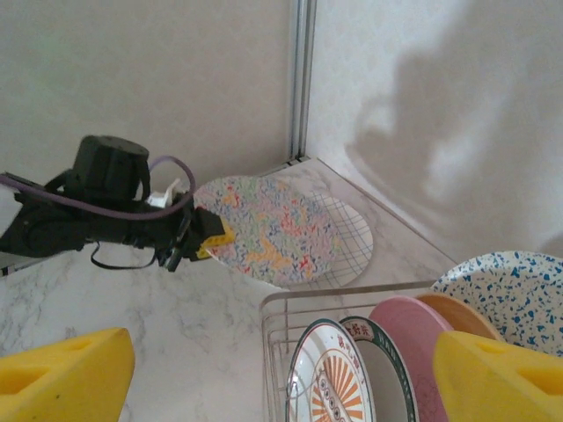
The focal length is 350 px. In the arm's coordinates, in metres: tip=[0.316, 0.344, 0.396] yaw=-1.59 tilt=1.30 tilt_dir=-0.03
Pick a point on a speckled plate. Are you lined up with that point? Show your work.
Speckled plate: at (515, 287)
Going straight down, the gripper lands: below the picture
Error right in the picture ≈ 0.245 m
Error up in the picture ≈ 0.176 m
Picture right, in the arm's axes = (cos(yaw), sin(yaw)) = (cos(-1.59), sin(-1.59)) = (-0.019, -1.000)
Picture up, in the arm's axes = (-sin(yaw), cos(yaw)) = (1.000, -0.019)
Move = error right × picture right + error up × picture up = 0.245 × (-0.019, -1.000) + 0.176 × (1.000, -0.019) = (0.171, -0.248) m
New position = tip + move = (0.316, 0.344) + (0.171, -0.248) = (0.487, 0.096) m
Distance to move = √(0.171² + (-0.248)²) = 0.301 m
Lined up (within 0.02 m)? 0.301 ≥ 0.02, so no
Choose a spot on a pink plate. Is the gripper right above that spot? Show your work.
Pink plate: at (411, 323)
Going straight down, the gripper lands: below the picture
Error right in the picture ≈ 0.133 m
Error up in the picture ≈ 0.145 m
Picture right, in the arm's axes = (cos(yaw), sin(yaw)) = (cos(-1.59), sin(-1.59)) = (-0.019, -1.000)
Picture up, in the arm's axes = (-sin(yaw), cos(yaw)) = (1.000, -0.019)
Move = error right × picture right + error up × picture up = 0.133 × (-0.019, -1.000) + 0.145 × (1.000, -0.019) = (0.142, -0.136) m
New position = tip + move = (0.316, 0.344) + (0.142, -0.136) = (0.458, 0.208) m
Distance to move = √(0.142² + (-0.136)²) = 0.197 m
Lined up (within 0.02 m)? 0.197 ≥ 0.02, so no
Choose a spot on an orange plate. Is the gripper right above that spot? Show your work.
Orange plate: at (462, 316)
Going straight down, the gripper lands: below the picture
Error right in the picture ≈ 0.173 m
Error up in the picture ≈ 0.138 m
Picture right, in the arm's axes = (cos(yaw), sin(yaw)) = (cos(-1.59), sin(-1.59)) = (-0.019, -1.000)
Picture up, in the arm's axes = (-sin(yaw), cos(yaw)) = (1.000, -0.019)
Move = error right × picture right + error up × picture up = 0.173 × (-0.019, -1.000) + 0.138 × (1.000, -0.019) = (0.135, -0.176) m
New position = tip + move = (0.316, 0.344) + (0.135, -0.176) = (0.451, 0.168) m
Distance to move = √(0.135² + (-0.176)²) = 0.222 m
Lined up (within 0.02 m)? 0.222 ≥ 0.02, so no
